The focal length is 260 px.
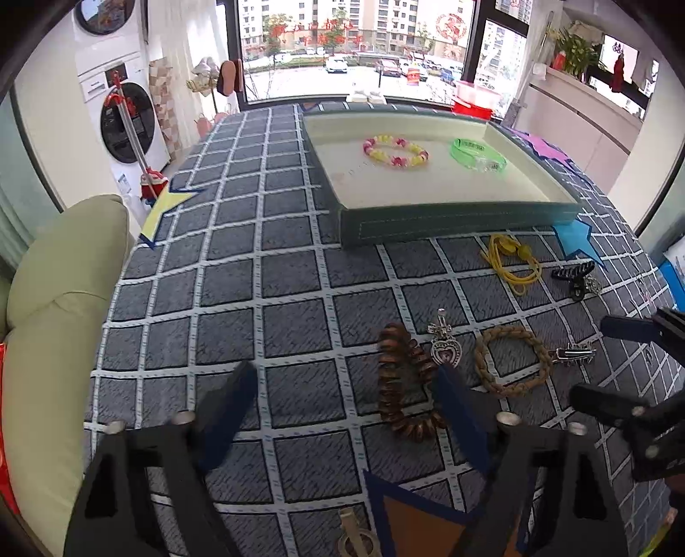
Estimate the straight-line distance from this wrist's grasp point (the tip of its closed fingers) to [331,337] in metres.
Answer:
0.02

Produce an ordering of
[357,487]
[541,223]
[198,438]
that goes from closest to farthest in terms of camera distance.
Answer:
1. [198,438]
2. [357,487]
3. [541,223]

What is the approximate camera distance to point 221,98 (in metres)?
1.26

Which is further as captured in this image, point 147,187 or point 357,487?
point 147,187

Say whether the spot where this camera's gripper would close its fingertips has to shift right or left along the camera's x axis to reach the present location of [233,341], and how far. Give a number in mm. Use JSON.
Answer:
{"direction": "left", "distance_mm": 65}

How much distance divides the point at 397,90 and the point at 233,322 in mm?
2194

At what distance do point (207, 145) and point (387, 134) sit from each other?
0.809 ft

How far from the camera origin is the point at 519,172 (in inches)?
11.16

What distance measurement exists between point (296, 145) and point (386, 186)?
0.453 ft

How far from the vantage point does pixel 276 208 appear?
0.21m

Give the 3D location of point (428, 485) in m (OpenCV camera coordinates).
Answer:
(0.041, 0.096, 0.101)

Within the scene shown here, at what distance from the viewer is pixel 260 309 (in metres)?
0.15

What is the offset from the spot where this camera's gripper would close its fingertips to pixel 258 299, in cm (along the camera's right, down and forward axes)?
(-5.4, -3.1, 2.9)

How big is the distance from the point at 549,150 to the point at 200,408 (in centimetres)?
68.9

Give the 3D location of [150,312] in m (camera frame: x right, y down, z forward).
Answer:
(-0.138, 0.013, 0.150)

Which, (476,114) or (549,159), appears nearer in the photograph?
(549,159)

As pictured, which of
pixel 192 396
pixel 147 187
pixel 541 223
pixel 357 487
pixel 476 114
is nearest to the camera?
pixel 357 487

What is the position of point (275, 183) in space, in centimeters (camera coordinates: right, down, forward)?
(-6.6, -10.5, 23.1)

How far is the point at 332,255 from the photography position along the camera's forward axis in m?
0.18

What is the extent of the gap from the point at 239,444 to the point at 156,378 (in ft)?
0.22

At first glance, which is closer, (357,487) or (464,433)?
(464,433)

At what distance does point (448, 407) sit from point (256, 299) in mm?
124

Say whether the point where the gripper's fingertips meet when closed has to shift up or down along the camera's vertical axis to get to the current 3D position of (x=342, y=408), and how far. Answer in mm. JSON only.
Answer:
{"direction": "down", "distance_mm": 23}

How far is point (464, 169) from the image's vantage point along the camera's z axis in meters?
0.26

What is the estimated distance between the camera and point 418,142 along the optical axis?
0.950 ft

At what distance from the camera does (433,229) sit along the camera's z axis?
18.6 cm

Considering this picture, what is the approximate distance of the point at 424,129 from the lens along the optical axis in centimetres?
30.4
